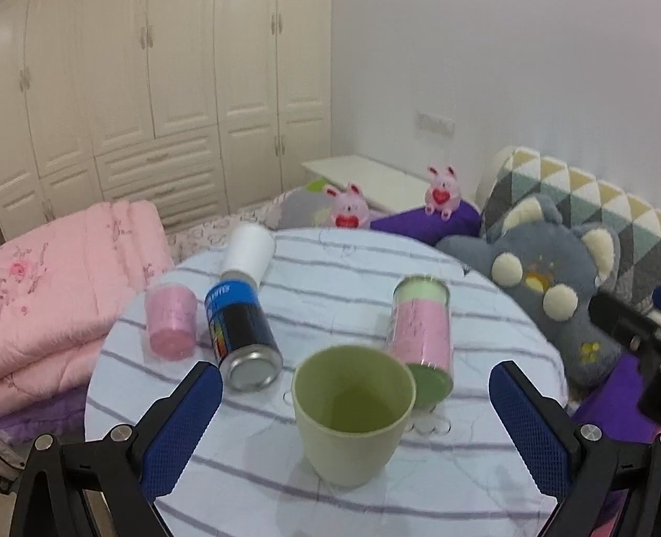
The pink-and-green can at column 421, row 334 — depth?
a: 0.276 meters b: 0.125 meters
a
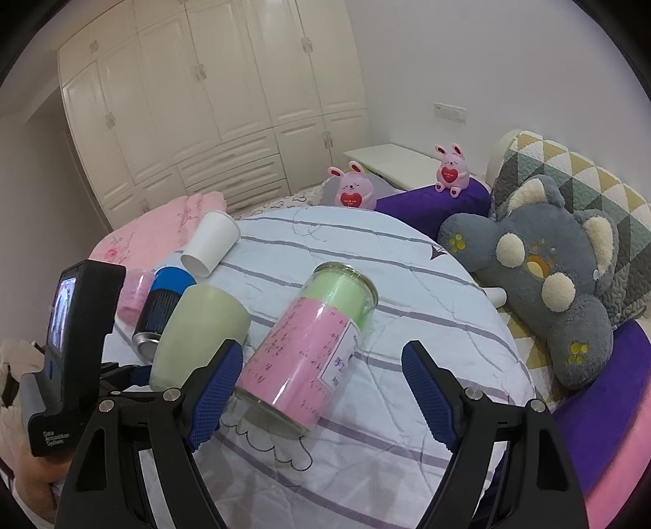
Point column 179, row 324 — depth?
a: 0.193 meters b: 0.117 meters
a
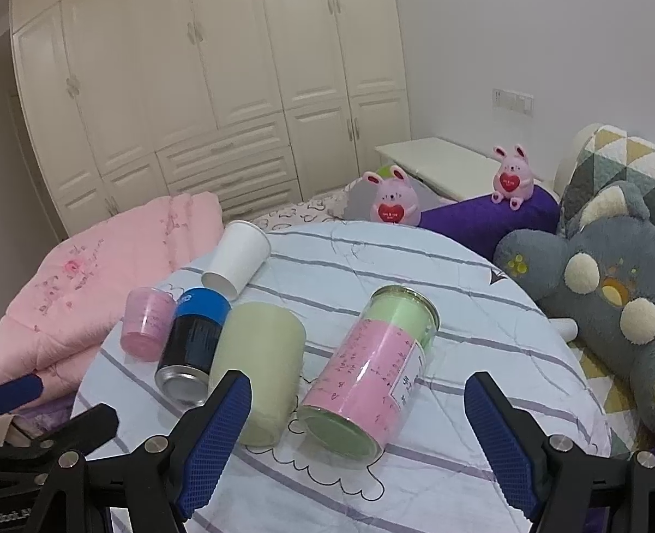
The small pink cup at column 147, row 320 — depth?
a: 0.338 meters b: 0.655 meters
a
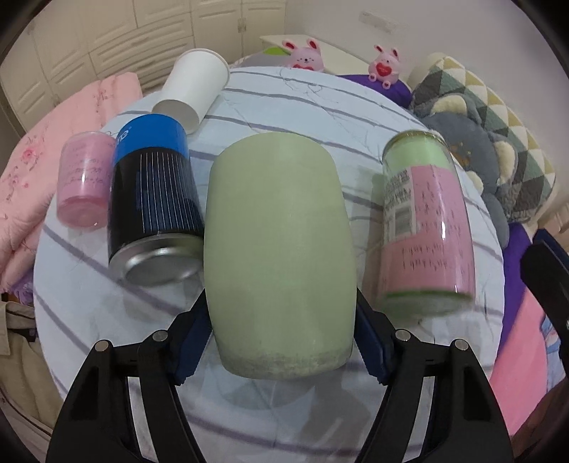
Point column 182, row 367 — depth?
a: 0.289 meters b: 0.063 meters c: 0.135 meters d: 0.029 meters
b
